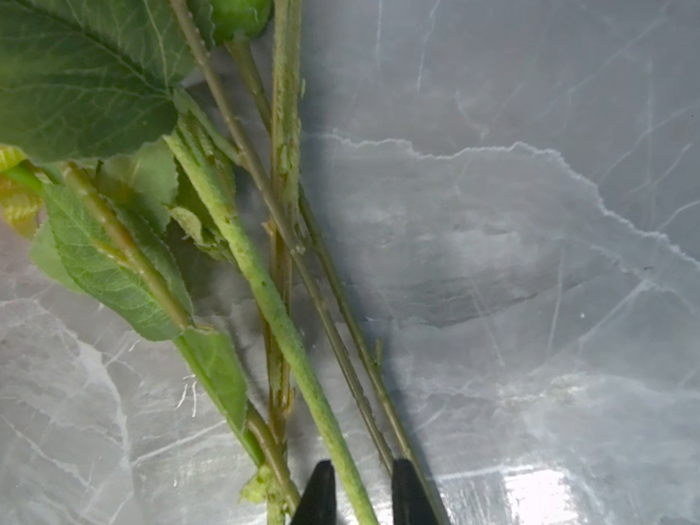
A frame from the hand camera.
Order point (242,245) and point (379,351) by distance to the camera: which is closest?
Point (242,245) sits closer.

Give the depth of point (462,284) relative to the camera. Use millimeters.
Point (462,284) sits about 135 mm away.

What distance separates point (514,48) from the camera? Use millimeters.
It's about 130 mm away.

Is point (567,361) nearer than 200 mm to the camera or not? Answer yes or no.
yes

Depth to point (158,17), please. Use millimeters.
Somewhere near 105 mm.

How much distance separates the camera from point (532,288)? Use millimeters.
Point (532,288) sits about 131 mm away.

